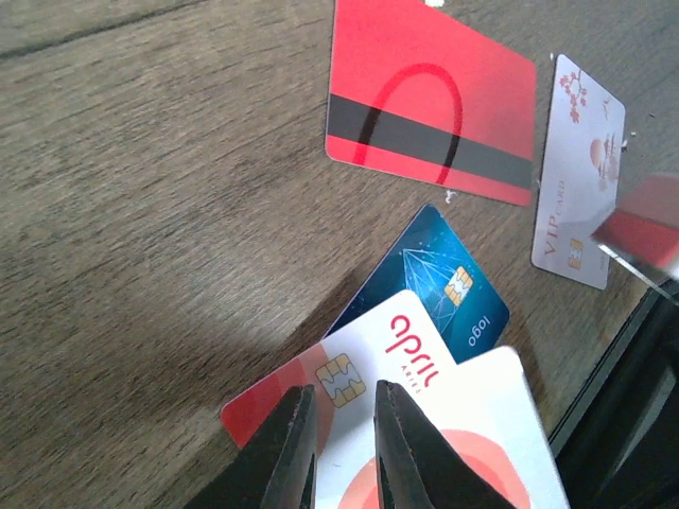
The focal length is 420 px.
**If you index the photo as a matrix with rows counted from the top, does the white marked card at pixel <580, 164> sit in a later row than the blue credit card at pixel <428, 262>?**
no

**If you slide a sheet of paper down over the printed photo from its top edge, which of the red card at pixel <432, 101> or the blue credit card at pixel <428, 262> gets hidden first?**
the red card

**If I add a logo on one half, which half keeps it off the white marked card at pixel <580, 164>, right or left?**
left

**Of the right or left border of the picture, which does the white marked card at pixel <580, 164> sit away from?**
left

